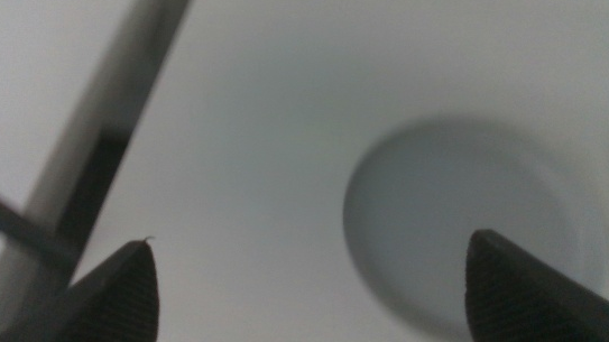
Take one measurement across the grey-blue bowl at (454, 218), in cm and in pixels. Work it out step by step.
True size: about 18.1 cm
Edges: (357, 268), (570, 176)
Size in the image = sqrt((570 - 357)^2 + (268 - 176)^2) = 232 px
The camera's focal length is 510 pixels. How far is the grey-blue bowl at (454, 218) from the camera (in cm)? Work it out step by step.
Distance from the camera = focal length * true size / size in the image = 510 * 18.1 / 232 = 39.8 cm
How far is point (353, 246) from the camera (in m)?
0.37
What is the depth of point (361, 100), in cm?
42.9
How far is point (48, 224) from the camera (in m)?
0.40
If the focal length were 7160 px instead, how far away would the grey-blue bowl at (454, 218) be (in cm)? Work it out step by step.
Distance from the camera = focal length * true size / size in the image = 7160 * 18.1 / 232 = 558.6 cm
